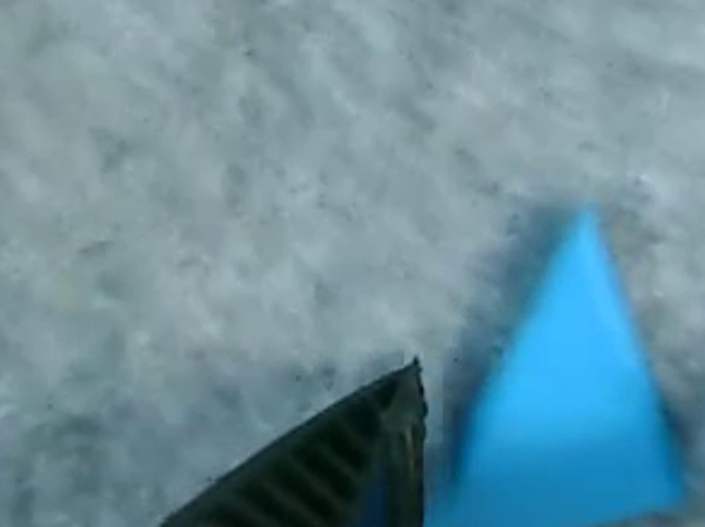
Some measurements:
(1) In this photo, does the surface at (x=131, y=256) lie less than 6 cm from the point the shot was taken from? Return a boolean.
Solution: False
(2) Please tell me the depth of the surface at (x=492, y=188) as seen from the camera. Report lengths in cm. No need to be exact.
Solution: 10 cm.
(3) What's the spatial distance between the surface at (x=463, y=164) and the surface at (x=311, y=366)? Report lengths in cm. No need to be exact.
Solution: 3 cm.
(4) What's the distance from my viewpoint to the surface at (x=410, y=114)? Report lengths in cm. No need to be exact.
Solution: 10 cm.
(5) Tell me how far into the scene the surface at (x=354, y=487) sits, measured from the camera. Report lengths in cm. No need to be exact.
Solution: 10 cm.
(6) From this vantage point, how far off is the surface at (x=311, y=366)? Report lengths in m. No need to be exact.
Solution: 0.11 m.
